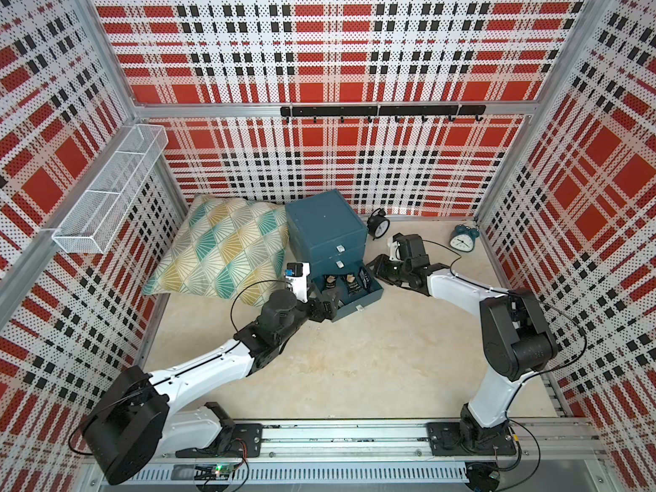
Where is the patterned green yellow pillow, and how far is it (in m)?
(231, 249), 0.943 m
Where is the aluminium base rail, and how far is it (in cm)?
(540, 451), 67.4 cm
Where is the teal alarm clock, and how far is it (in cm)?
(463, 237), 109.8 cm
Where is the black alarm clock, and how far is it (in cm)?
(378, 224), 112.4 cm
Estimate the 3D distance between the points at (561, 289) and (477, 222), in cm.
45.2
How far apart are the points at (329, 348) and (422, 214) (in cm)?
69.8
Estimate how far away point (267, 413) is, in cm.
80.0
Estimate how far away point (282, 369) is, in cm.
86.4
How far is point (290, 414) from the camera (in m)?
0.796
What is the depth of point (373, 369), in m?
0.867
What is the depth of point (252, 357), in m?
0.579
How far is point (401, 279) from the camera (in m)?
0.821
